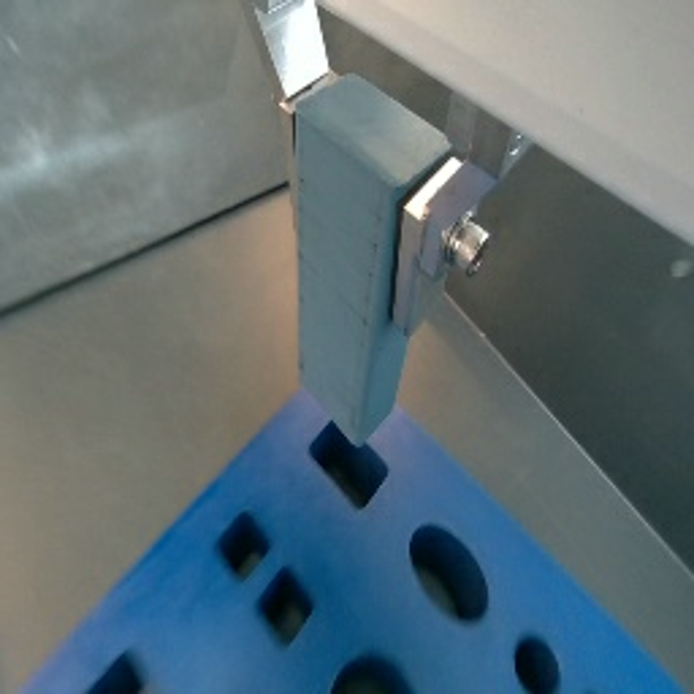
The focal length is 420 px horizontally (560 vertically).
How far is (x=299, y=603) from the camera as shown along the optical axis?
0.772 ft

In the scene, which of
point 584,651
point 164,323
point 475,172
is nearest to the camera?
point 475,172

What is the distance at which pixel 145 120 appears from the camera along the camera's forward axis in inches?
15.42

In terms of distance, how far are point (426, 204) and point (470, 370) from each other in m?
0.265

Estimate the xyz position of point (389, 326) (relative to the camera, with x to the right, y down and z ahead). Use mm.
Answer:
(17, -5, 145)

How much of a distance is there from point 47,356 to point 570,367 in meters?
0.407

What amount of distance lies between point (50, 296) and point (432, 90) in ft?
1.186

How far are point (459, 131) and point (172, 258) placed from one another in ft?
1.121

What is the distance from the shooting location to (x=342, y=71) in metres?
0.439

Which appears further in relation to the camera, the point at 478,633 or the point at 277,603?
the point at 277,603

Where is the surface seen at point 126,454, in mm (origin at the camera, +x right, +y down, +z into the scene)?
(-150, 57, 296)

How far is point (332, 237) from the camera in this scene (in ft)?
0.434

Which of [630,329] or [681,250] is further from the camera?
[630,329]

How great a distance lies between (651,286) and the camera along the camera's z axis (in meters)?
0.269

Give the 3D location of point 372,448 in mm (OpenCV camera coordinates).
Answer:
(20, 46, 255)

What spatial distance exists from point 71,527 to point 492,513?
26.1 centimetres

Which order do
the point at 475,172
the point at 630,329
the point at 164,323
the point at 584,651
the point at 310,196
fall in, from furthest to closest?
the point at 164,323 → the point at 630,329 → the point at 584,651 → the point at 310,196 → the point at 475,172

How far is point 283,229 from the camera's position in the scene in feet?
1.394

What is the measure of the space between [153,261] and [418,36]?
358 millimetres

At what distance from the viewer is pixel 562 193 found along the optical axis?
0.300 metres

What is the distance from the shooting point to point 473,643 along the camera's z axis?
0.206 m

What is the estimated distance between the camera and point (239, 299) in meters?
0.374

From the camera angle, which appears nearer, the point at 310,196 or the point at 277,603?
the point at 310,196
